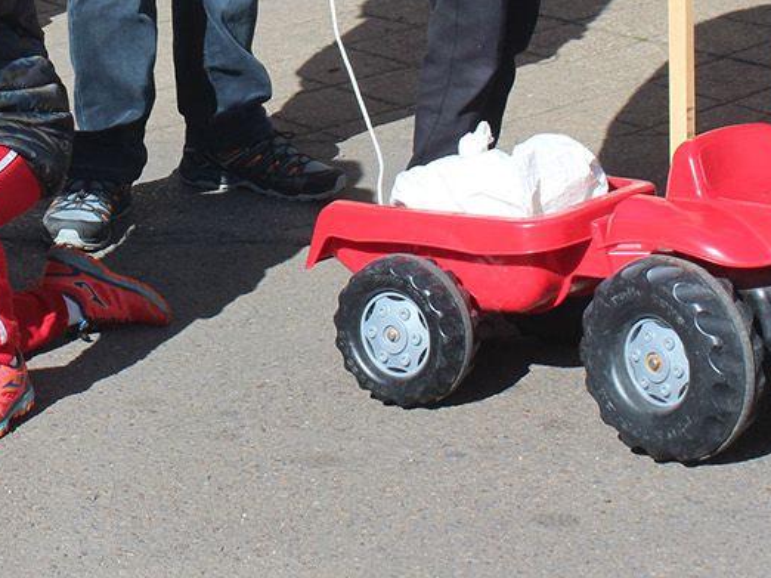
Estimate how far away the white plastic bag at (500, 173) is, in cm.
431.2
